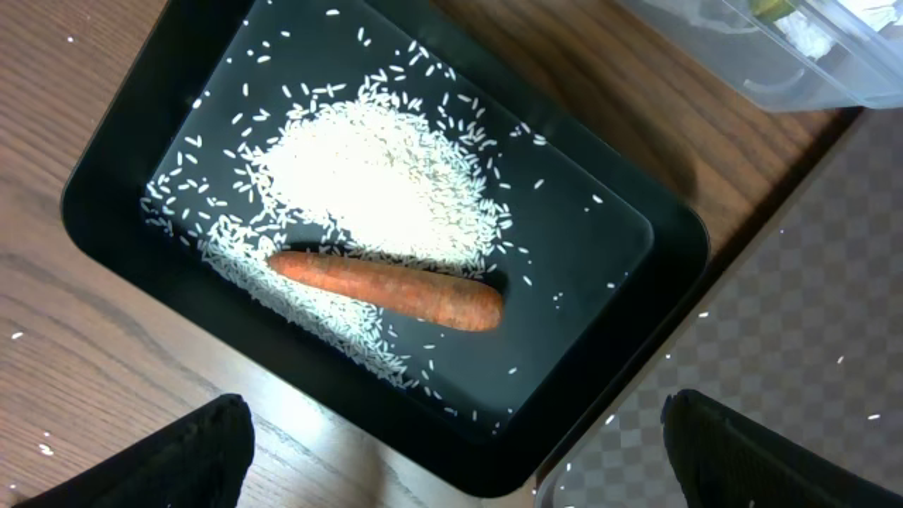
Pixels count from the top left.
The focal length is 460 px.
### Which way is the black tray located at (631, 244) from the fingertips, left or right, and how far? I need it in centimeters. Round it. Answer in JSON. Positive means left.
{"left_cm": -10}

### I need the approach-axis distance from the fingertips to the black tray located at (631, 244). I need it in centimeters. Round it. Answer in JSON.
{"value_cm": 16}

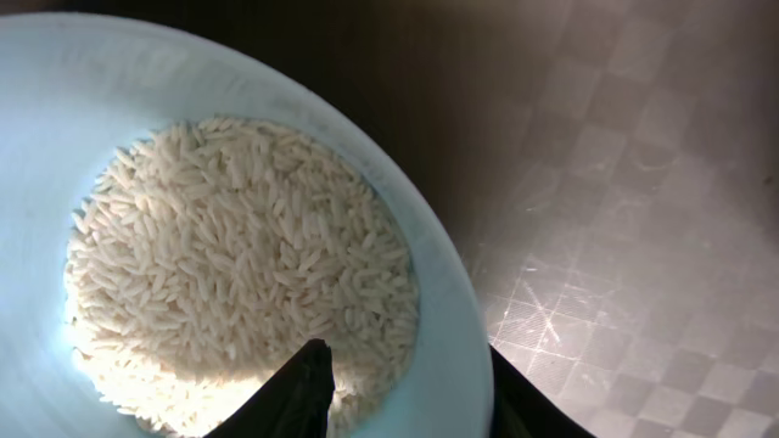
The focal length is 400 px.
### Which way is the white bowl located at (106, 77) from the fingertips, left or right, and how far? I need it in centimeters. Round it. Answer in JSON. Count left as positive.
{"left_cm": 6}

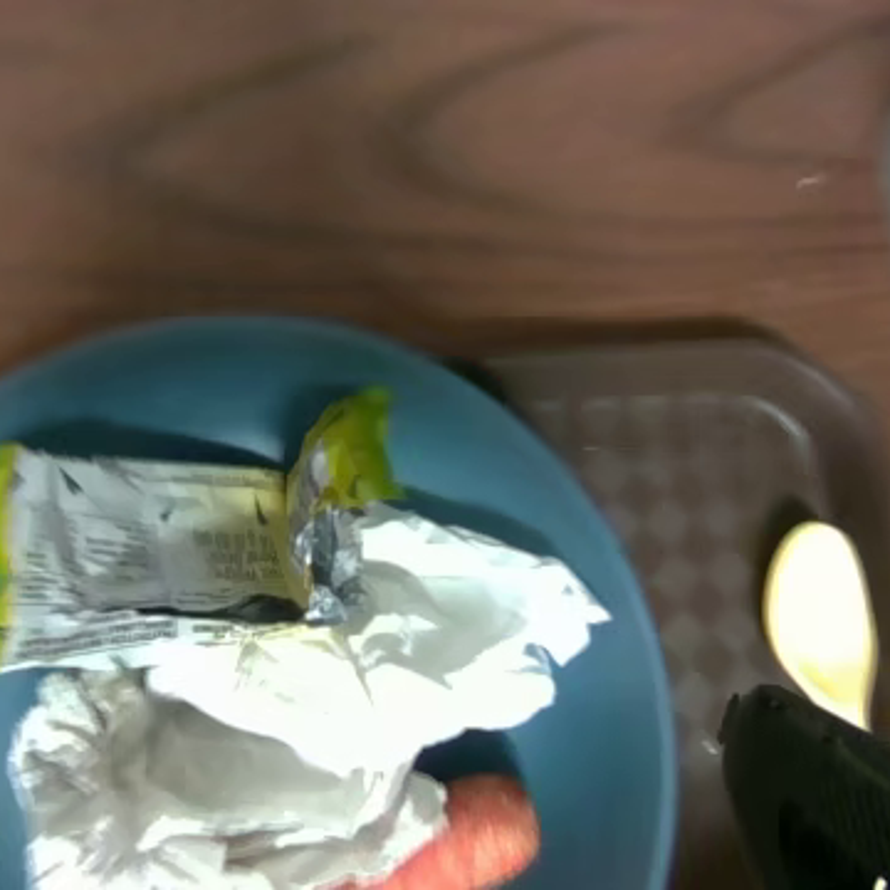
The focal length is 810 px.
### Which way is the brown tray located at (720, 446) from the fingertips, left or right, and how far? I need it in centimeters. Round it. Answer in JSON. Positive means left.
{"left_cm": -12}

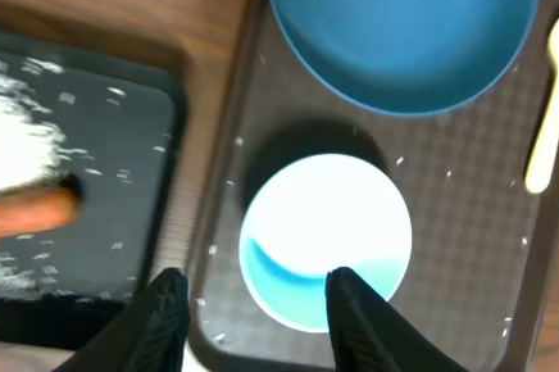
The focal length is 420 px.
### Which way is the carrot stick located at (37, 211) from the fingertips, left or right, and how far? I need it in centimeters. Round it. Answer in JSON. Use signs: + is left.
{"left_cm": 14}

